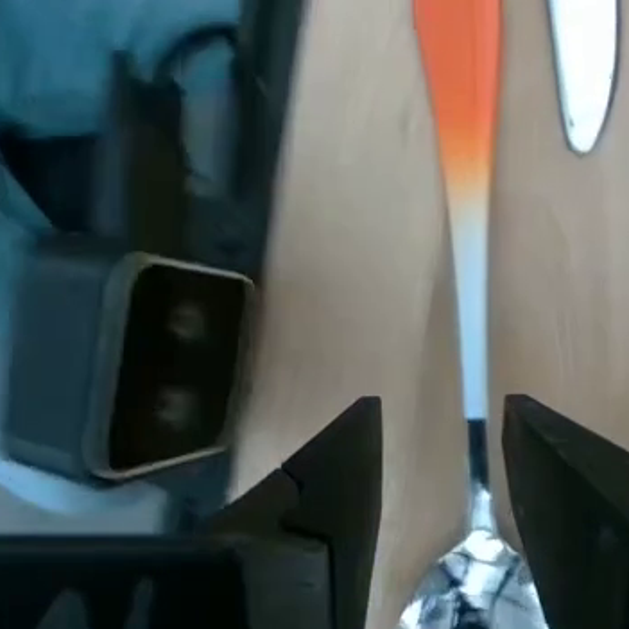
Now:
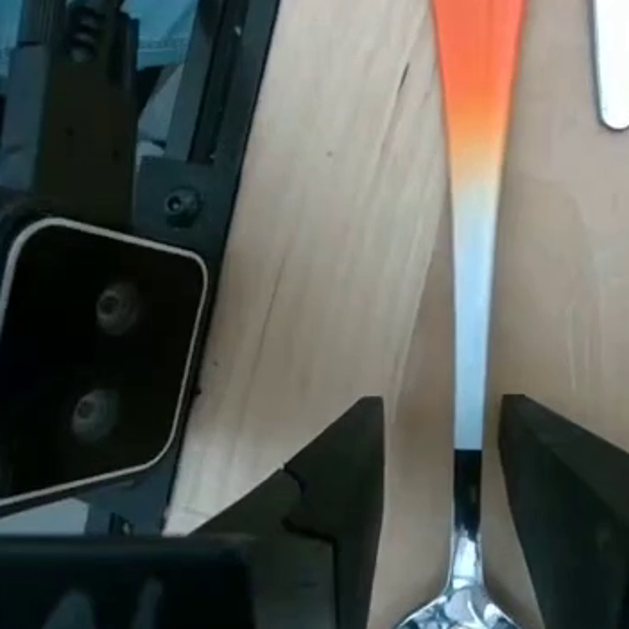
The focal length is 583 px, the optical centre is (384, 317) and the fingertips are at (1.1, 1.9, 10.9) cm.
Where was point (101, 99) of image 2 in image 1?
[165, 157]
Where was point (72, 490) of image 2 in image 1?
[169, 464]
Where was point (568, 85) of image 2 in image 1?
[541, 119]
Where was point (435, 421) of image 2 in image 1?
[447, 397]
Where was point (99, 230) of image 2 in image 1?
[182, 264]
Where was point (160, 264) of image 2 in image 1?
[219, 283]
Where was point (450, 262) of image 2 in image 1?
[451, 268]
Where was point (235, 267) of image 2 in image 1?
[273, 282]
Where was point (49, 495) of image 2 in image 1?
[150, 471]
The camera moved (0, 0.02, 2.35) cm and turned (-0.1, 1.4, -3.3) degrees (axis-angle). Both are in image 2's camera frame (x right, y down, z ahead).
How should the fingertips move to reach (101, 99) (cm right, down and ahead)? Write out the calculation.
Match in image 1: (165, 157)
Lens distortion: small
Without the rotation = (165, 157) rotated by (0.1, -1.4, 3.3) degrees = (158, 142)
Parallax in x = 158 − 101 = 57 px
Pixels from centre = 158 − 384 = -226 px
Depth = (focal length × move right − pixels from centre × move ahead) / parallax = (583 × 0 − (-226) × 2.35) / 57 = (0 − (-531.1)) / 57 = 531.1 / 57 = 9.3 cm
Right of the camera = (x − centre x) × depth / focal length = (101 − 384) × 9.3 / 583 = -4.5 cm
Down from the camera = (y − centre y) × depth / focal length = (99 − 317) × 9.3 / 583 = -3.5 cm
Offset = (right, down, depth) − fingertips = (-4.5, -3.5, 9.3) − (1.1, 1.9, 10.9) = (-5.6, -5.4, -1.6) cm
Between the fingers? no
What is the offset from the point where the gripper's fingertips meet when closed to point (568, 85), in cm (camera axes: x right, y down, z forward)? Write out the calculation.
Match in image 1: (541, 119)
Lens distortion: small
Without the rotation = (541, 119) rotated by (0.1, -1.4, 3.3) degrees = (537, 128)
Parallax in y = 128 − 85 = 43 px
Pixels from centre = 128 − 317 = -189 px
Depth = (focal length × move down − pixels from centre × move ahead) / parallax = (583 × 0.02 − (-189) × 2.35) / 43 = (11.66 − (-444.15)) / 43 = 455.81 / 43 = 10.6 cm
Right of the camera = (x − centre x) × depth / focal length = (568 − 384) × 10.6 / 583 = 3.3 cm
Down from the camera = (y − centre y) × depth / focal length = (85 − 317) × 10.6 / 583 = -4.2 cm
Offset = (right, down, depth) − fingertips = (3.3, -4.2, 10.6) − (1.1, 1.9, 10.9) = (2.2, -6.1, -0.3) cm
Between the fingers? no
